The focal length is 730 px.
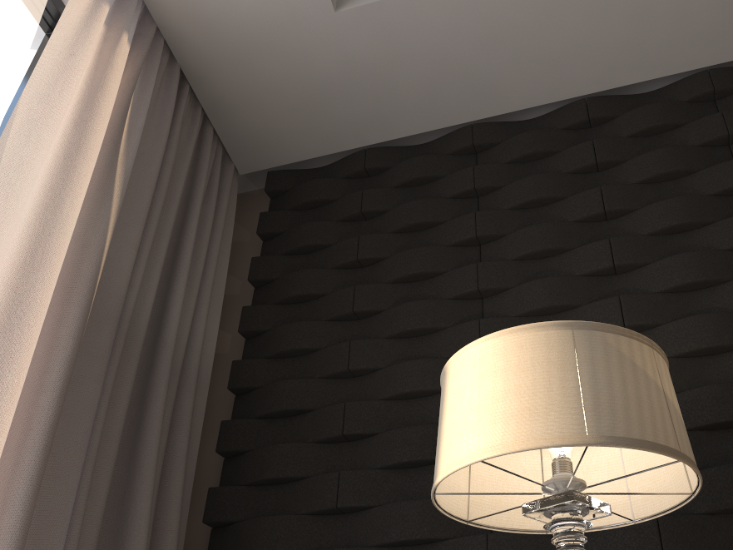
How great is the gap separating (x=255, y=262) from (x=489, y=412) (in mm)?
1535

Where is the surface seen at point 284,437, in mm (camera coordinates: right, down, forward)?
(-231, 467, 2165)

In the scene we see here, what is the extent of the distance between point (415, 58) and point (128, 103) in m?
0.87

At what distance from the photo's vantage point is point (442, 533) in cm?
179

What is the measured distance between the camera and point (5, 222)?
5.27ft

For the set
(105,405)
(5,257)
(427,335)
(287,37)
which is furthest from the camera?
(287,37)

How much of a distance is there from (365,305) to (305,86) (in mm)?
772

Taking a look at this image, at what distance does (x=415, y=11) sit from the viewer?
86.1 inches

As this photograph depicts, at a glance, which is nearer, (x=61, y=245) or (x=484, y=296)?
(x=61, y=245)

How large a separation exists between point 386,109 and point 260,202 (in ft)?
2.14

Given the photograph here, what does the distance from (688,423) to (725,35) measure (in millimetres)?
1245

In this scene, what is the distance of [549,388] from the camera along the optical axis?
1129mm

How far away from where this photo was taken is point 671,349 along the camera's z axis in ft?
5.93

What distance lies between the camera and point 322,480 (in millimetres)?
2001

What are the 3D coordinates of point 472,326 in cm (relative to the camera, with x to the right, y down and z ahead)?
(30, 15, 207)

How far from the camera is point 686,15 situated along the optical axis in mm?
2107

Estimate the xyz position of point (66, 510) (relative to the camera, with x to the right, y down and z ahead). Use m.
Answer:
(-0.62, 0.49, 1.62)

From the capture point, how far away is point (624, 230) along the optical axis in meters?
2.09

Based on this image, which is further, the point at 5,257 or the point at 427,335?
the point at 427,335

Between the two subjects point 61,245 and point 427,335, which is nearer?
point 61,245

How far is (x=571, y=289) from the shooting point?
6.62 feet

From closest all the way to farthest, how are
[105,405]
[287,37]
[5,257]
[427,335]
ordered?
[5,257], [105,405], [427,335], [287,37]

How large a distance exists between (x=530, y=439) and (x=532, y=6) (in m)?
1.50
